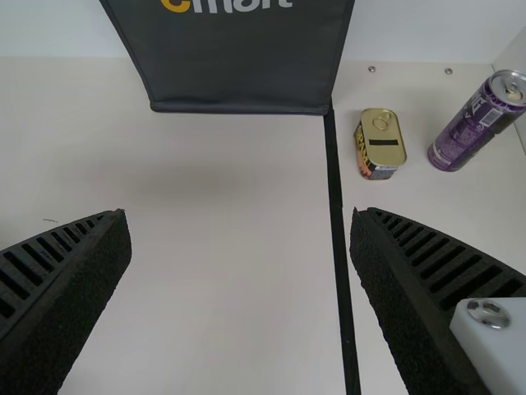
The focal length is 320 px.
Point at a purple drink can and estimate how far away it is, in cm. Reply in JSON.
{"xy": [497, 103], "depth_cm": 36.7}
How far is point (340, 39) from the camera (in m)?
0.415
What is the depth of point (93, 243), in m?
0.091
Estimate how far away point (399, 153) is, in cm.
45.4
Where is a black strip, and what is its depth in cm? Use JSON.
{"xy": [351, 374], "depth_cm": 38.1}
